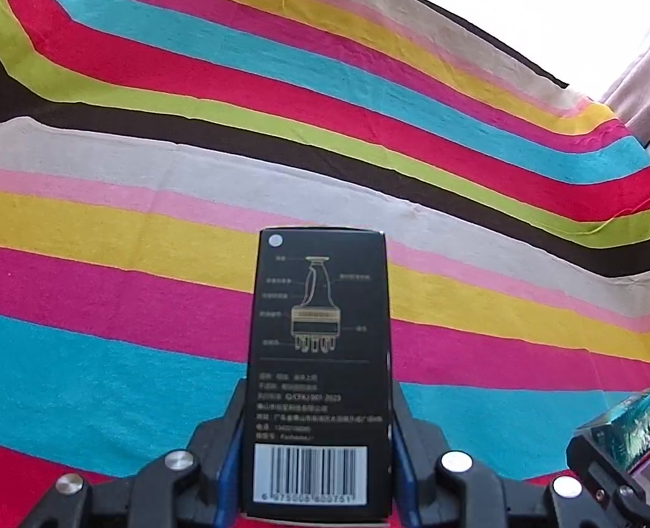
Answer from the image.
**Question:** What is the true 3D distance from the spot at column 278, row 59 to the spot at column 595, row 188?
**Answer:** About 47.5 centimeters.

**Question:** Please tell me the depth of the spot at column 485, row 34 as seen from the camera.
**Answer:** About 49.7 centimeters.

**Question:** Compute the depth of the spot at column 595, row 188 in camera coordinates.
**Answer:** About 46.0 centimeters.

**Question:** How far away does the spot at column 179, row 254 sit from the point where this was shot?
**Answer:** About 20.4 centimeters.

